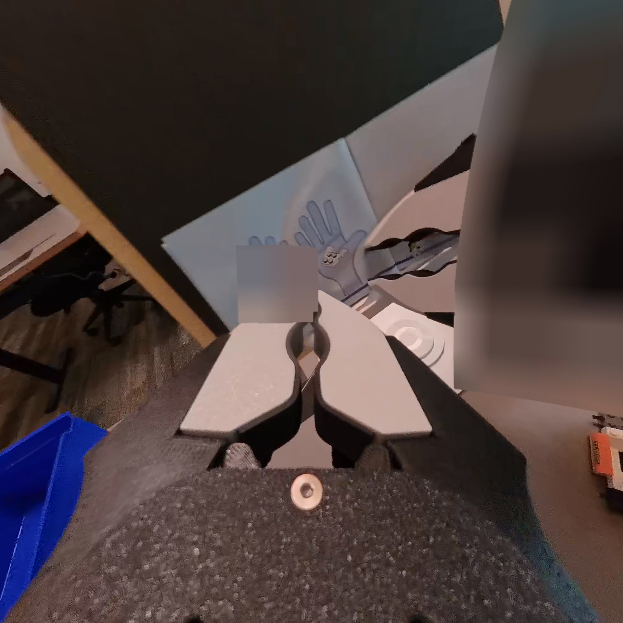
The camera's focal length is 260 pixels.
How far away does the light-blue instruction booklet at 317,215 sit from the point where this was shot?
Around 17.8 cm
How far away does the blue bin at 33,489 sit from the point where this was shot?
Around 42.4 cm
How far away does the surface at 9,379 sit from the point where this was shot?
Around 216.7 cm
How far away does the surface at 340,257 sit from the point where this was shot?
Around 19.0 cm
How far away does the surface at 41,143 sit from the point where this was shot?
Around 13.2 cm
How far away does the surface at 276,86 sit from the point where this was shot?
Around 15.3 cm
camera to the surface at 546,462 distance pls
Around 24.1 cm
